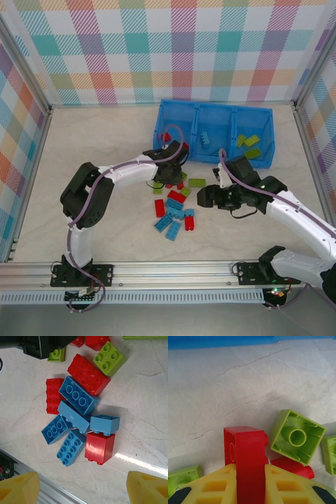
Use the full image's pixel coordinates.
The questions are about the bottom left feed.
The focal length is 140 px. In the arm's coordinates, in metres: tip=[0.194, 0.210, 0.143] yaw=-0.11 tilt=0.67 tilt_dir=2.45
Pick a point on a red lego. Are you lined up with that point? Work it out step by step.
Red lego: pixel (100, 447)
Spot straight below the gripper: (134, 439)
Gap right in the picture ≈ -0.039 m
Gap up in the picture ≈ -0.010 m
Picture right, in the arm's axes = (cos(yaw), sin(yaw)) = (cos(-0.11), sin(-0.11)) = (0.994, -0.110)
Picture up, in the arm's axes = (-sin(yaw), cos(yaw)) = (0.110, 0.994)
Move = gap right × picture right + gap up × picture up = -0.039 × (0.994, -0.110) + (-0.010) × (0.110, 0.994) = (-0.040, -0.006) m
Goal = tip + move = (0.194, 0.210) + (-0.040, -0.006) = (0.154, 0.204) m
Length of the move = √((-0.040)² + (-0.006)²) = 0.040 m
Lined up (within 0.02 m)? 0.040 ≥ 0.02, so no
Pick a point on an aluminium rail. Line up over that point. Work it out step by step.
Aluminium rail: pixel (19, 464)
Spot straight below the gripper: (134, 439)
Gap right in the picture ≈ -0.299 m
Gap up in the picture ≈ -0.102 m
Picture right, in the arm's axes = (cos(yaw), sin(yaw)) = (cos(-0.11), sin(-0.11)) = (0.994, -0.110)
Picture up, in the arm's axes = (-sin(yaw), cos(yaw)) = (0.110, 0.994)
Move = gap right × picture right + gap up × picture up = -0.299 × (0.994, -0.110) + (-0.102) × (0.110, 0.994) = (-0.308, -0.068) m
Goal = tip + move = (0.194, 0.210) + (-0.308, -0.068) = (-0.114, 0.142) m
Length of the move = √((-0.308)² + (-0.068)²) = 0.315 m
Lined up before moving (within 0.02 m)? 0.315 ≥ 0.02, so no
